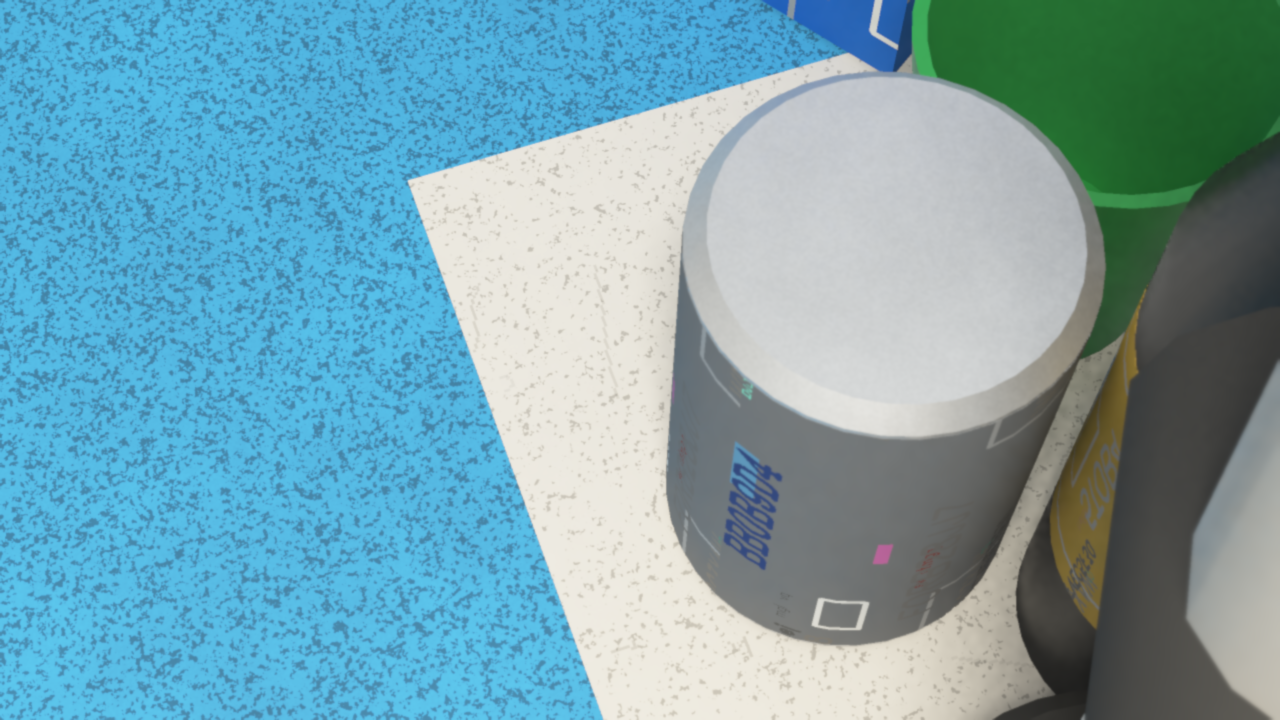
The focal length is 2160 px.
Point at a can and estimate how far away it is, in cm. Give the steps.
Position in the image: (870, 349)
Edge pixels: (679, 277), (1046, 435)
Size in pixels = √((1046 - 679)² + (435 - 277)²) = 400 px
Real size ≈ 7.3 cm
Distance = focal length × real size / size in pixels = 2160 × 7.3 / 400 = 39.4 cm
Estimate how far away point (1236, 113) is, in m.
0.447
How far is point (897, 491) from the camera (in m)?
0.380
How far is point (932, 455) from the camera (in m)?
0.368
